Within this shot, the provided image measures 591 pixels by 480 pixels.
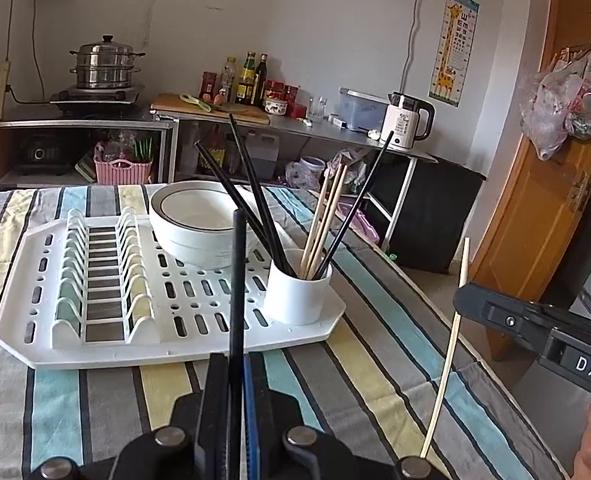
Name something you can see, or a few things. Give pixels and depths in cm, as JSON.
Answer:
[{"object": "black chopstick", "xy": [236, 300], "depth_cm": 14.1}]

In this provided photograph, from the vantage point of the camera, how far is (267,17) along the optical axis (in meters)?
1.506

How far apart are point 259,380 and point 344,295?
40.8cm

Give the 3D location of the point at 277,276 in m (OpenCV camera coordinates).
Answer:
(-0.019, 0.039, 0.385)

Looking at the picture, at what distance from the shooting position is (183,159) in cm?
159.0

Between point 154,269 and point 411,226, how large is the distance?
5.976 ft

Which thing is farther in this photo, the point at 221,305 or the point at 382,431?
the point at 221,305

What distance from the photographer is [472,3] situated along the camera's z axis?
1.636m

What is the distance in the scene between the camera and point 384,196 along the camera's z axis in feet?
6.077

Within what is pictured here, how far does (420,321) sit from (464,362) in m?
0.089

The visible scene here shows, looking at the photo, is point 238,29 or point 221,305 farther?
point 238,29

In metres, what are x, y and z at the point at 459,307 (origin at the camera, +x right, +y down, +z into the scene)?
(0.098, 0.037, 0.199)

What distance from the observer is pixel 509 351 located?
160.4 cm

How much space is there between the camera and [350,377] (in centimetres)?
36.7

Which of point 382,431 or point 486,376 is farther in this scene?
point 486,376

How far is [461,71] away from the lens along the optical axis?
1842 millimetres

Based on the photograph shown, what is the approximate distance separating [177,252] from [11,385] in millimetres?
242

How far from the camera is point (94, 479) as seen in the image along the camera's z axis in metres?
0.053
